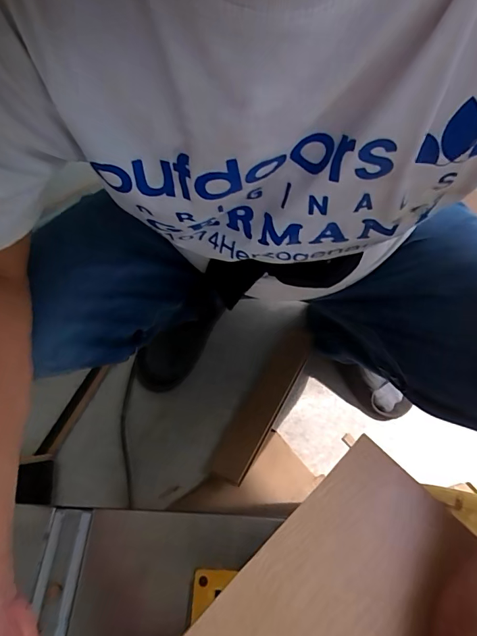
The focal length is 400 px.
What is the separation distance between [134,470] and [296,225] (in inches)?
20.54

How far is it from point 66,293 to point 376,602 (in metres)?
0.349

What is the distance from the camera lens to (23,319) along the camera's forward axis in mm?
323

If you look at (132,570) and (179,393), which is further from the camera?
(179,393)

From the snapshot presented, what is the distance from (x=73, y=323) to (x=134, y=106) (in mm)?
232

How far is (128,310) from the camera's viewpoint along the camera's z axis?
1.448 feet

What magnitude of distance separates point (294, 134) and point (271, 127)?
1.7 cm

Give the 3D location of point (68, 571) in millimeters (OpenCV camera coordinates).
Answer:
(-147, 220, 348)

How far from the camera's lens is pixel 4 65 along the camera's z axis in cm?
21.1

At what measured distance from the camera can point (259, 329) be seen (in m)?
0.792

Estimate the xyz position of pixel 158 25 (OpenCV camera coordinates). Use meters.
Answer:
(-0.037, -0.137, 0.188)

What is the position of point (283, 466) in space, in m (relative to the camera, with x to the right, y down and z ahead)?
(0.075, 0.250, 0.672)

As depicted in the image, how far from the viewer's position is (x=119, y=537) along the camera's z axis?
36.1 cm

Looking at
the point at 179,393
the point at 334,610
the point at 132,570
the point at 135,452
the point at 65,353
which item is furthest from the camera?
the point at 179,393

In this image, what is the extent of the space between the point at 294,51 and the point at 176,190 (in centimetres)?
12.3

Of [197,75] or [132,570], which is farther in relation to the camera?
[132,570]

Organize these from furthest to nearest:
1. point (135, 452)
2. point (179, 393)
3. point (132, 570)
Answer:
point (179, 393) → point (135, 452) → point (132, 570)

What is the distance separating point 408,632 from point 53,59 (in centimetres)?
36.8

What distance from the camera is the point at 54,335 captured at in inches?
14.95

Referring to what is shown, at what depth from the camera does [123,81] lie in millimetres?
218

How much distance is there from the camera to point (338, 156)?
25.2 centimetres

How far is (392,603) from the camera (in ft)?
0.781

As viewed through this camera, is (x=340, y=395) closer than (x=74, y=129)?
No
